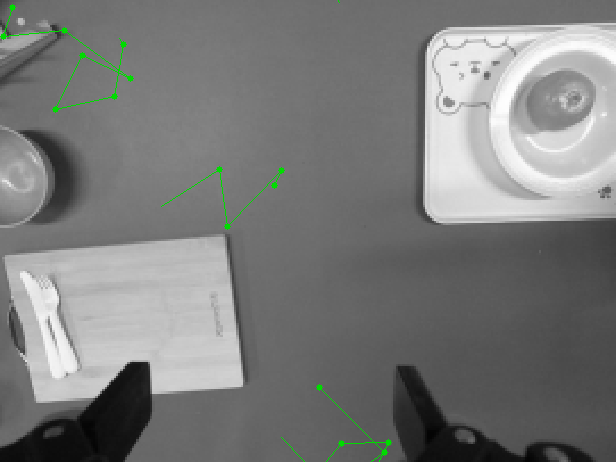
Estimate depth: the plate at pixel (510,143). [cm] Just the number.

58.9

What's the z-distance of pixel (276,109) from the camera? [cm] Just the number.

58.0

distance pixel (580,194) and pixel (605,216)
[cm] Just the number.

5.8

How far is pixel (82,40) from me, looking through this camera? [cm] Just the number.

56.1

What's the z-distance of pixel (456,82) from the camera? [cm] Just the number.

57.5

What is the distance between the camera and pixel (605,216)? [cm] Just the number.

60.9

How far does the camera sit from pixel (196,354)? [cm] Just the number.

62.7

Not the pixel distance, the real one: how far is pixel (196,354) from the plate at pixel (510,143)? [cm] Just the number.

55.5

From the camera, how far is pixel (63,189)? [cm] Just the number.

59.4

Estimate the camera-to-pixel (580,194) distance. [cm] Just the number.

59.5

